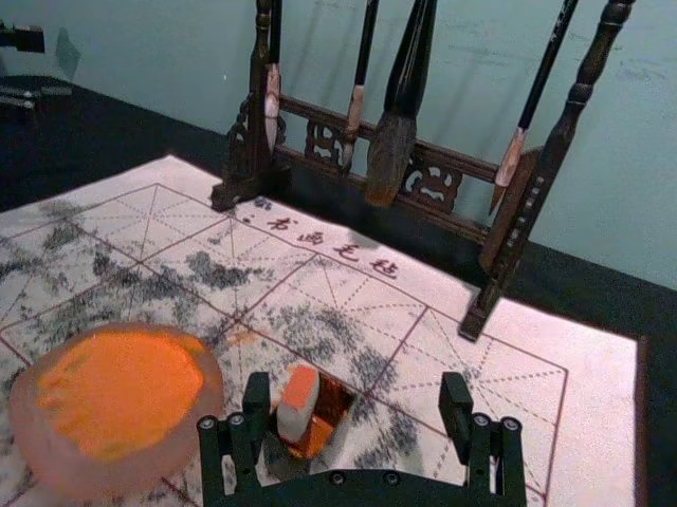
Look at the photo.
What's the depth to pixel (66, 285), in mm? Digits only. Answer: 287
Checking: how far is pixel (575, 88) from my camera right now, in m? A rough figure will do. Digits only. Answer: 0.24
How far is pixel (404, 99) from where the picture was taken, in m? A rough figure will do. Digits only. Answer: 0.28
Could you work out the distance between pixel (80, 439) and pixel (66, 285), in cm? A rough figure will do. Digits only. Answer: 14
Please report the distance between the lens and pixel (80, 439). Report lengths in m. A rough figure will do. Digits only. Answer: 0.19
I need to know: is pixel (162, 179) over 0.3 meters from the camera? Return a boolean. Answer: True
